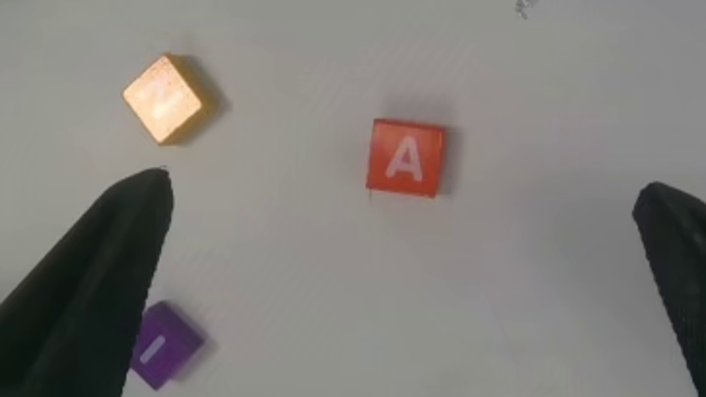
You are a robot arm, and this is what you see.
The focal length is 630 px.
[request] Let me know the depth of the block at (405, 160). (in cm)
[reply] 26.6
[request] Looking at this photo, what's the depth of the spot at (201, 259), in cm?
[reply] 30.2
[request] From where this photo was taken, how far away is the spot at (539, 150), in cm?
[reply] 27.2
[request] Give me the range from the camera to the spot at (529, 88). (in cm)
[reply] 27.0
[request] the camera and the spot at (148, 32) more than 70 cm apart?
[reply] No.
